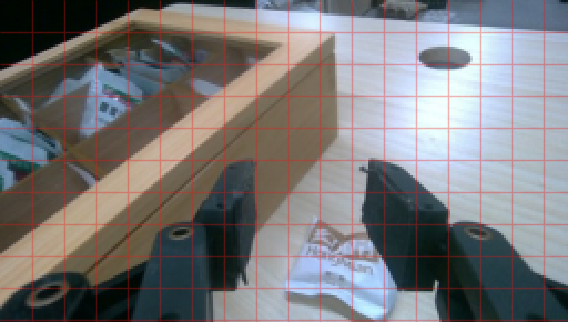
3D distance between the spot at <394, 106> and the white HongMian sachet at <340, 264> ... 16.5cm
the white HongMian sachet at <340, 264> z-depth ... 15.4cm
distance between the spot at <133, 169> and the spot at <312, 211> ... 11.7cm
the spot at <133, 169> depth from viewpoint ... 12.3cm
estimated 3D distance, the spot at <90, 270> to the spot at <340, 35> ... 36.9cm
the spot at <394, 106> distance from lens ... 26.1cm
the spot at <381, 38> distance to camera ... 35.5cm
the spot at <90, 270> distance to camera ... 10.7cm
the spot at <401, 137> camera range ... 23.3cm
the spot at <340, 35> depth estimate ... 37.7cm
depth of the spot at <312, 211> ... 19.8cm
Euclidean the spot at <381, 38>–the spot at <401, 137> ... 18.1cm
